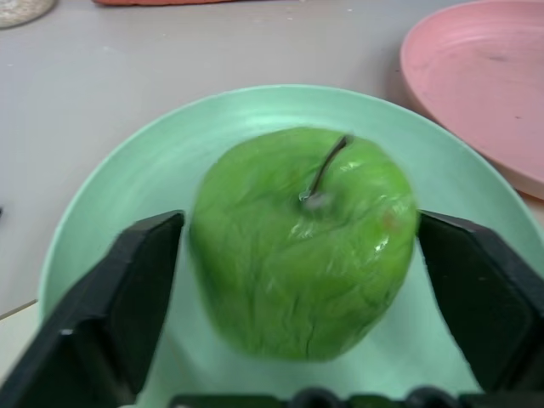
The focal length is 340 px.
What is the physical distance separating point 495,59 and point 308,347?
0.260m

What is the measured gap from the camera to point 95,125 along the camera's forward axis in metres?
0.216

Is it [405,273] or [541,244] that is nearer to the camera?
[405,273]

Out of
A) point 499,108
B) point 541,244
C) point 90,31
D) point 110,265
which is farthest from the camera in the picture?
point 90,31

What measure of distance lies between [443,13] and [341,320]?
0.258 metres

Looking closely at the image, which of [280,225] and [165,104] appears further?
[165,104]

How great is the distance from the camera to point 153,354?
3.05 inches

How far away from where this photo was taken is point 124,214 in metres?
0.153

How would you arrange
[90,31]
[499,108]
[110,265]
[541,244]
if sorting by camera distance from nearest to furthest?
[110,265]
[541,244]
[499,108]
[90,31]

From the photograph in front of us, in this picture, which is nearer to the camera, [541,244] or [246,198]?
[246,198]

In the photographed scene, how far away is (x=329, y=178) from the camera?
0.284 feet

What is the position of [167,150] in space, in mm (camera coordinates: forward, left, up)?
(175, 54, 28)

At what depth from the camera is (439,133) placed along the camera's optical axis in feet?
0.559

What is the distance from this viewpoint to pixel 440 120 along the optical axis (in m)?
0.177

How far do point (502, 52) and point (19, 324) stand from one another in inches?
13.25

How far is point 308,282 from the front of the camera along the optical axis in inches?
3.02

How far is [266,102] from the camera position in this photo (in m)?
0.192

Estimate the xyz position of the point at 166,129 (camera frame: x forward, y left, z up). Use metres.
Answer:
(0.176, 0.055, 0.040)

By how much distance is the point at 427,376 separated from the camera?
4.48 inches

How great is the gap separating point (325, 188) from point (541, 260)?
10.1 centimetres

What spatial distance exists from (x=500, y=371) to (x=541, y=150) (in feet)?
0.542

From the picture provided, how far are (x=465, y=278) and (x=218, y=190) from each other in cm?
6.4

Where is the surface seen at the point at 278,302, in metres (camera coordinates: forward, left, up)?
(0.079, -0.002, -0.023)
